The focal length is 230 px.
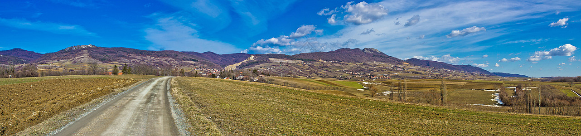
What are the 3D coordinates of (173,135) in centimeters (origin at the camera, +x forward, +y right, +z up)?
(1063, -542, -313)

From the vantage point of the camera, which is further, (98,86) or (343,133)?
(98,86)

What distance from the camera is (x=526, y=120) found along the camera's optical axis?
18469 mm

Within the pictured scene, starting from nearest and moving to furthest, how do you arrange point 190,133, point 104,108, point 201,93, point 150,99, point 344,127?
point 190,133 → point 344,127 → point 104,108 → point 150,99 → point 201,93

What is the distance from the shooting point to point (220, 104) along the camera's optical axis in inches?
757

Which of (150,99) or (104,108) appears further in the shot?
(150,99)

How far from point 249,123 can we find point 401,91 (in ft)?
162

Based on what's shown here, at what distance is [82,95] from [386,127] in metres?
26.5

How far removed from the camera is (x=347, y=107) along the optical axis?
71.0 feet

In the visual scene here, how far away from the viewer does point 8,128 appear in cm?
1070

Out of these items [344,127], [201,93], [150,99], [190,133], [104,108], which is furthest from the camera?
[201,93]

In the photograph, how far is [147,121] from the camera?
1288cm

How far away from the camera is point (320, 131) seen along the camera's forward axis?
12109 millimetres

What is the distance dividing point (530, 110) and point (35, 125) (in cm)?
7048

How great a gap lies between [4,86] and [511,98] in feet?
353

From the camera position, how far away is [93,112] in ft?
49.1

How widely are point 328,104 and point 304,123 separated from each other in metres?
9.57

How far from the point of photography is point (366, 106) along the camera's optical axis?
2344cm

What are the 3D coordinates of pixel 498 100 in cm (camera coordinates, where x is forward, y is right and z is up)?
(6644, 6033, -954)

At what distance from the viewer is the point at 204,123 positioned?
42.1 ft

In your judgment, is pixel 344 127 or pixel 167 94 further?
pixel 167 94

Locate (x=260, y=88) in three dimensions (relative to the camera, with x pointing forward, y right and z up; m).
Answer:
(41.06, -5.41, -3.62)

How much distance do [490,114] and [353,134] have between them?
18.1m
